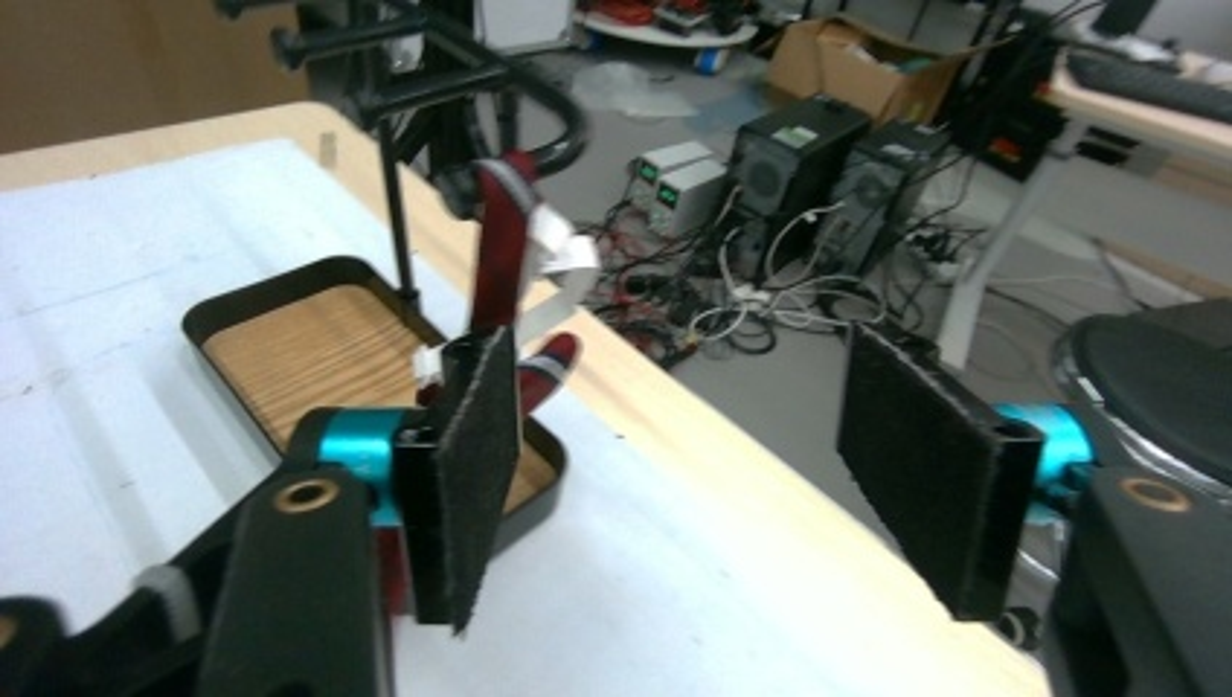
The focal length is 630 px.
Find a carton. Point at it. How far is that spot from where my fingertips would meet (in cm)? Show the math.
Where the fingertips would meet: at (665, 384), depth ≈ 11.2 cm
Carton: at (841, 59), depth ≈ 225.6 cm
Ahead = object depth - fingertip depth = 225.6 - 11.2 = 214.4 cm
Right of the fingertips ≈ 80.2 cm
Down from the fingertips ≈ -104.1 cm
Straight-line distance = sqrt(ahead^2 + right^2 + down^2) = sqrt(214.4^2 + 80.2^2 + (-104.1)^2) = 251.5 cm
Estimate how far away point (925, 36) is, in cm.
269.7
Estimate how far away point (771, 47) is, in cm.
288.5
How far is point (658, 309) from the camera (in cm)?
146.8
